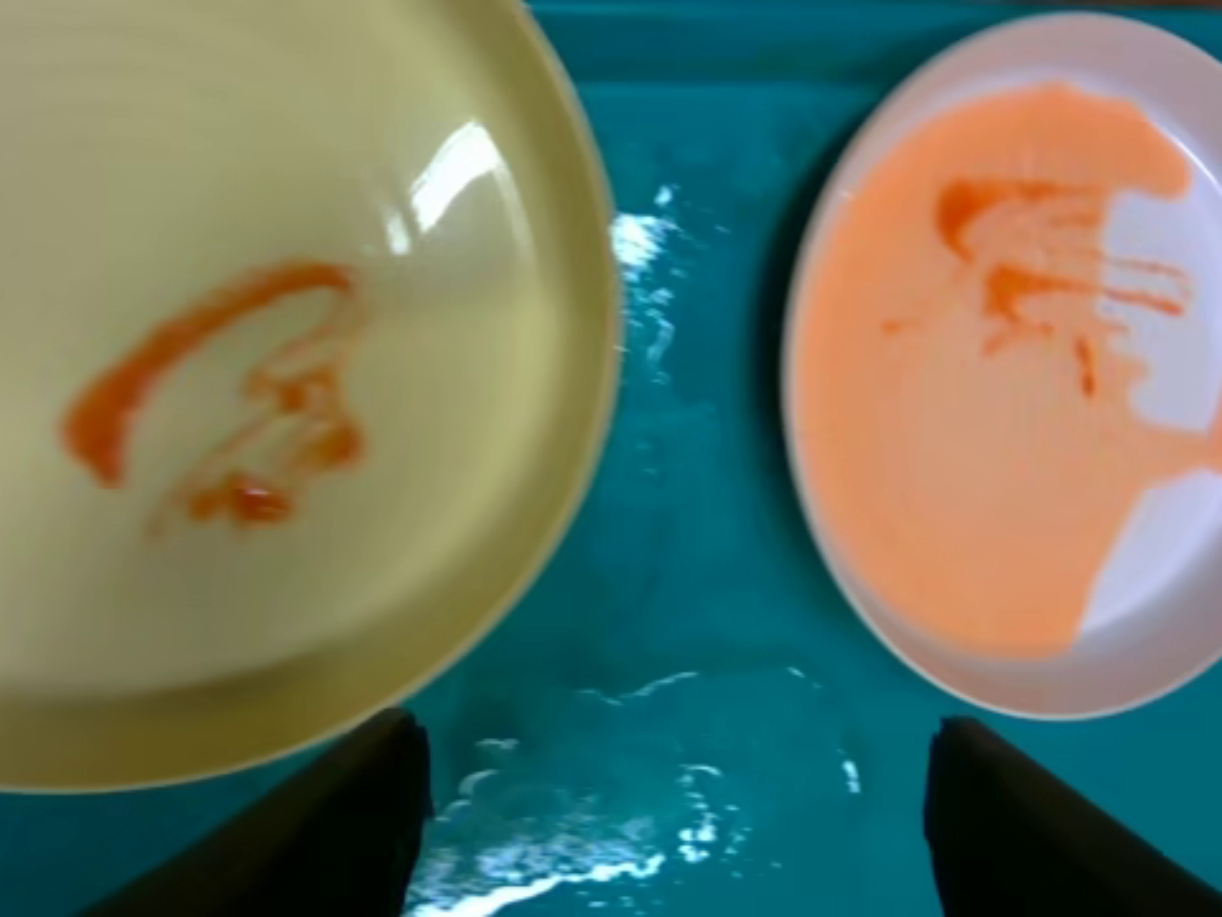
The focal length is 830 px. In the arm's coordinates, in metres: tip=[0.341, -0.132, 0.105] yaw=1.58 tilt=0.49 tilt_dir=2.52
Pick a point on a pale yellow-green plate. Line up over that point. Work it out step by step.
Pale yellow-green plate: at (197, 192)
Where the gripper would land: (538, 569)
Error right in the image ≈ -0.068 m
Error up in the image ≈ 0.082 m
Image right, in the arm's axes = (cos(yaw), sin(yaw)) = (cos(1.58), sin(1.58)) = (-0.009, 1.000)
Image up, in the arm's axes = (-sin(yaw), cos(yaw)) = (-1.000, -0.009)
Move = error right × image right + error up × image up = -0.068 × (-0.009, 1.000) + 0.082 × (-1.000, -0.009) = (-0.081, -0.069) m
Target = tip + move = (0.341, -0.132) + (-0.081, -0.069) = (0.260, -0.201) m
Distance to move = √((-0.081)² + (-0.069)²) = 0.106 m
Already lined up (within 0.02 m)? 0.106 ≥ 0.02, so no
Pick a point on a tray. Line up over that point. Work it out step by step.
Tray: at (683, 724)
Where the gripper would land: (538, 569)
Error right in the image ≈ 0.038 m
Error up in the image ≈ -0.043 m
Image right, in the arm's axes = (cos(yaw), sin(yaw)) = (cos(1.58), sin(1.58)) = (-0.009, 1.000)
Image up, in the arm's axes = (-sin(yaw), cos(yaw)) = (-1.000, -0.009)
Move = error right × image right + error up × image up = 0.038 × (-0.009, 1.000) + (-0.043) × (-1.000, -0.009) = (0.043, 0.038) m
Target = tip + move = (0.341, -0.132) + (0.043, 0.038) = (0.384, -0.094) m
Distance to move = √(0.043² + 0.038²) = 0.057 m
Already lined up (within 0.02 m)? 0.057 ≥ 0.02, so no
